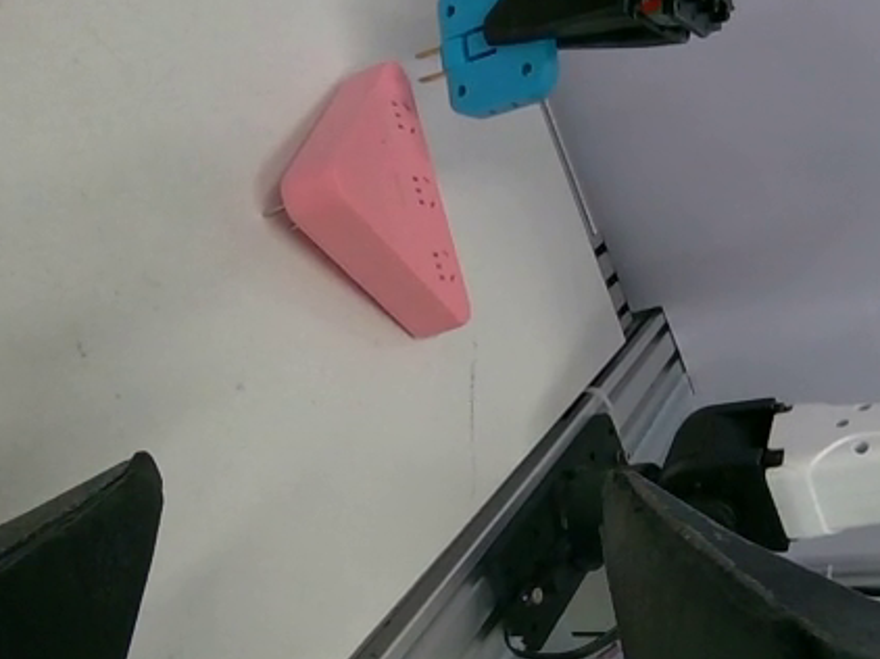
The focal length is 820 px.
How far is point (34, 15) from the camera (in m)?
0.317
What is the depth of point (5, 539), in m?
0.103
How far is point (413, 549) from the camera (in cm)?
43.3
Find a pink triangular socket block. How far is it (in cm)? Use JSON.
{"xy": [361, 194], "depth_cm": 38.3}
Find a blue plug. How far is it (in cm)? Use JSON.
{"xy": [491, 78], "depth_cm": 39.6}
